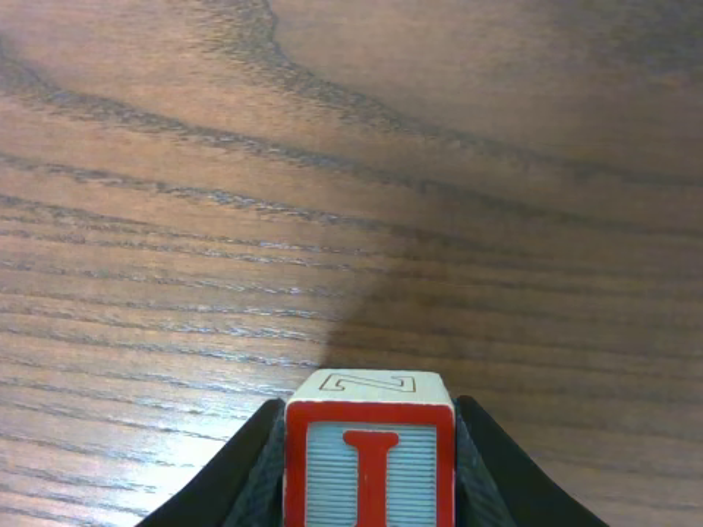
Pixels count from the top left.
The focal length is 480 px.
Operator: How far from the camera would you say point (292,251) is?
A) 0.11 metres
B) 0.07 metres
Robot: A
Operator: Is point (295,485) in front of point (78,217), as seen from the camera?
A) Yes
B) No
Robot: A
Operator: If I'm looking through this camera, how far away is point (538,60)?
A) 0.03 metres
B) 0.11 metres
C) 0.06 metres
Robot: B
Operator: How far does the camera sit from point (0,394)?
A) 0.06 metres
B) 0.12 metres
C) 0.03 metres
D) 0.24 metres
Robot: B
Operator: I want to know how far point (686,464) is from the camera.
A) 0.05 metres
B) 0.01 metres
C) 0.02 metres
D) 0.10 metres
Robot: D
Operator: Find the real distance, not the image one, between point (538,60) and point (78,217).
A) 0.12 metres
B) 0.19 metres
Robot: A
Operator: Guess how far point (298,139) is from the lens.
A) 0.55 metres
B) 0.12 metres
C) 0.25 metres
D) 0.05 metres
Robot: B
